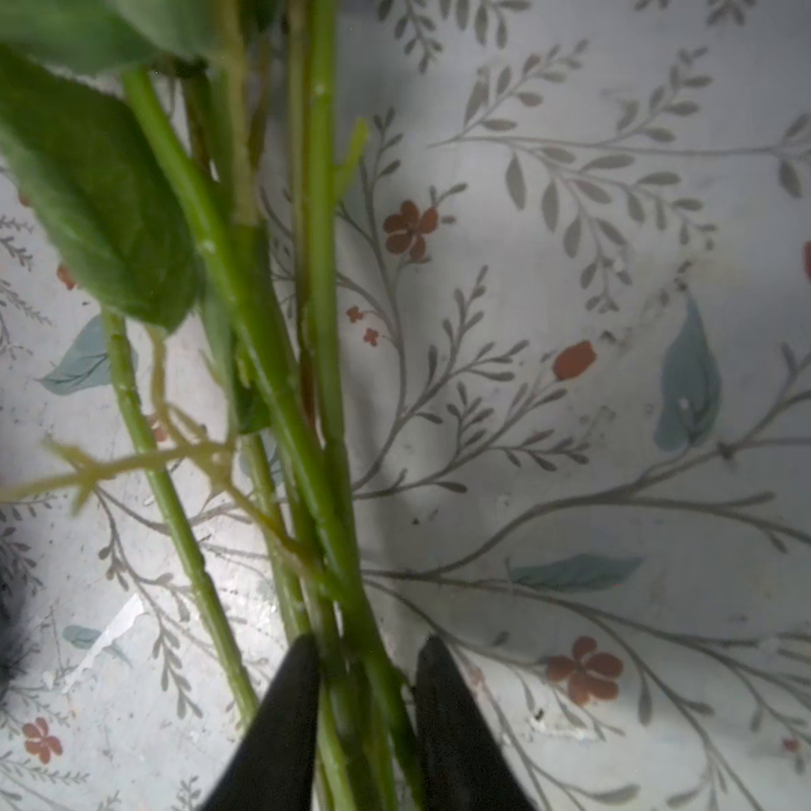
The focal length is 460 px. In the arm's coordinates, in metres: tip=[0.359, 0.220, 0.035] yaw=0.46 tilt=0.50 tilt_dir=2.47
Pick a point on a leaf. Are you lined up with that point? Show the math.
Leaf: at (579, 574)
Where the gripper would land: (365, 662)
Gap right in the image ≈ 0.046 m
Gap up in the image ≈ 0.012 m
Image right, in the arm's axes = (cos(yaw), sin(yaw)) = (cos(0.46), sin(0.46)) = (0.896, 0.444)
Image up, in the arm's axes = (-sin(yaw), cos(yaw)) = (-0.444, 0.896)
Move = gap right × image right + gap up × image up = 0.046 × (0.896, 0.444) + 0.012 × (-0.444, 0.896) = (0.036, 0.031) m
Target = tip + move = (0.359, 0.220) + (0.036, 0.031) = (0.395, 0.251) m
Length of the move = √(0.036² + 0.031²) = 0.048 m
Lined up (within 0.02 m)? 0.048 ≥ 0.02, so no
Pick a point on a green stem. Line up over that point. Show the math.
Green stem: at (210, 596)
Where the gripper would land: (365, 662)
Gap right in the image ≈ -0.048 m
Gap up in the image ≈ -0.001 m
Image right, in the arm's axes = (cos(yaw), sin(yaw)) = (cos(0.46), sin(0.46)) = (0.896, 0.444)
Image up, in the arm's axes = (-sin(yaw), cos(yaw)) = (-0.444, 0.896)
Move = gap right × image right + gap up × image up = -0.048 × (0.896, 0.444) + (-0.001) × (-0.444, 0.896) = (-0.043, -0.022) m
Target = tip + move = (0.359, 0.220) + (-0.043, -0.022) = (0.316, 0.198) m
Length of the move = √((-0.043)² + (-0.022)²) = 0.048 m
Lined up already (within 0.02 m)? 0.048 ≥ 0.02, so no
